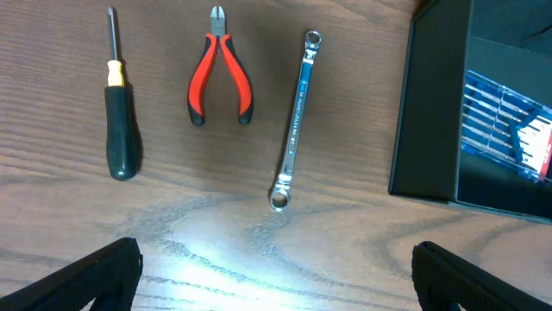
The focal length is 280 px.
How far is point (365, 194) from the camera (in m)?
0.261
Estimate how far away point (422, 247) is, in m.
0.091
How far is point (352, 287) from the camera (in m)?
0.252
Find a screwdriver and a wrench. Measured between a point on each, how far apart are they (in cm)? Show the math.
Screwdriver: at (122, 150), depth ≈ 21.7 cm
Wrench: at (280, 191), depth ≈ 24.5 cm
Offset in the image plane ≈ 12.9 cm
Depth offset = 24.5 - 21.7 = 2.8 cm
Total distance = √(offset in the image plane² + depth offset²) = √(12.9² + 2.8²) = 13.2 cm
